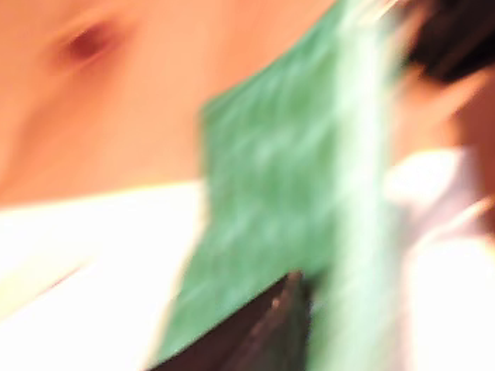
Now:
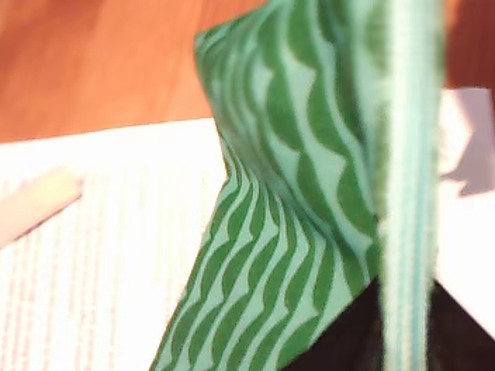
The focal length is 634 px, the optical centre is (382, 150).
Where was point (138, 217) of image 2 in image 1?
[158, 275]
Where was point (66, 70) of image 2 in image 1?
[89, 143]
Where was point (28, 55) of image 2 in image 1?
[54, 130]
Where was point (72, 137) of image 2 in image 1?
[95, 203]
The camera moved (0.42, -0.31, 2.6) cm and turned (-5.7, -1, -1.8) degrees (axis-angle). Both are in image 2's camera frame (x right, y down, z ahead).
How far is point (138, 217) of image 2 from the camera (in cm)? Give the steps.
Match in image 1: (158, 275)
Lens distortion: small
With the camera's turn undone = (158, 275) rotated by (5.7, 1, 1.8) degrees = (171, 203)
Shift in x = 171 - 138 = 33 px
Pixels from centre = 171 - 382 = -211 px
Depth = (focal length * move right - pixels from centre * move ahead) / shift = (634 * 0.42 - (-211) * 2.6) / 33 = (266.28 - (-548.6)) / 33 = 814.88 / 33 = 24.7 cm
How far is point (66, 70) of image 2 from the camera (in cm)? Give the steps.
Match in image 1: (89, 143)
Lens distortion: small
With the camera's turn undone = (89, 143) rotated by (5.7, 1, 1.8) degrees = (102, 71)
Shift in x = 102 - 66 = 36 px
Pixels from centre = 102 - 382 = -280 px
Depth = (focal length * move right - pixels from centre * move ahead) / shift = (634 * 0.42 - (-280) * 2.6) / 36 = (266.28 - (-728)) / 36 = 994.28 / 36 = 27.6 cm
